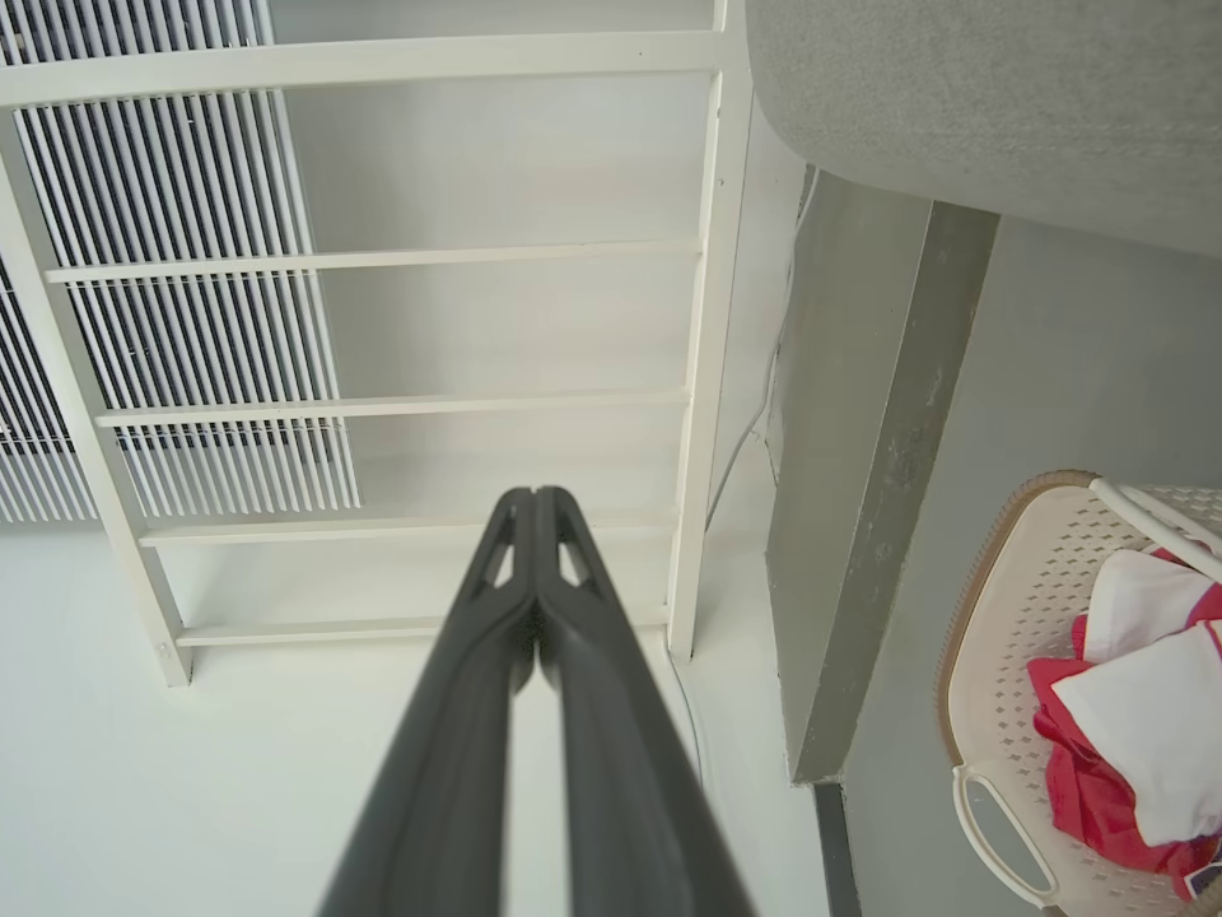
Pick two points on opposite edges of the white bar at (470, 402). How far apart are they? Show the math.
Actual size ≈ 82.8 cm
Opposite edges: (97, 418), (687, 394)
Apparent size = √((687 - 97)² + (418 - 394)²) = 590 px
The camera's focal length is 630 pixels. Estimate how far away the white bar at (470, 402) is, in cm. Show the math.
Distance = focal length × actual size / apparent size = 630 × 82.8 / 590 = 88.4 cm
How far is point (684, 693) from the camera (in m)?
1.034
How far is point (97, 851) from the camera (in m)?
0.988
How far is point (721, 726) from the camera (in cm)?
102.5
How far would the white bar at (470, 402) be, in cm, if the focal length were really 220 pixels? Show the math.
Distance = focal length × actual size / apparent size = 220 × 82.8 / 590 = 30.9 cm
